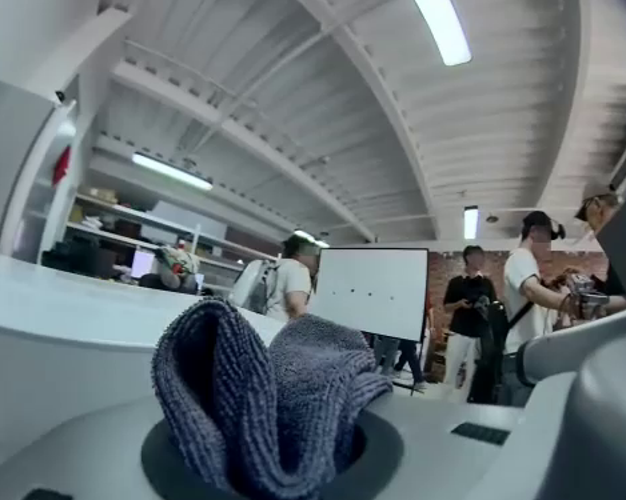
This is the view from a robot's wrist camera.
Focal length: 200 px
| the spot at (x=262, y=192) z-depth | 380cm |
